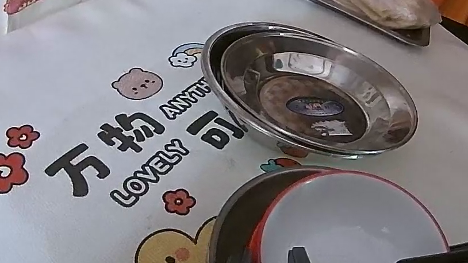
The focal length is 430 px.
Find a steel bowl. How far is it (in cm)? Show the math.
Position in the image: (309, 92)
Edge pixels: (220, 73), (417, 116)
Span in the image = sqrt((417 - 220)**2 + (116 - 73)**2) = 202 px
Physical span ~ 15.5 cm
Depth = focal length * physical span / span in the image = 430 * 15.5 / 202 = 33.0 cm
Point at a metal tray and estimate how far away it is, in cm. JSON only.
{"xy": [417, 38], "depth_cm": 51.5}
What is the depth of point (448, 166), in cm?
35.7
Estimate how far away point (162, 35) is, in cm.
36.6
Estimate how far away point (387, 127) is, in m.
0.32
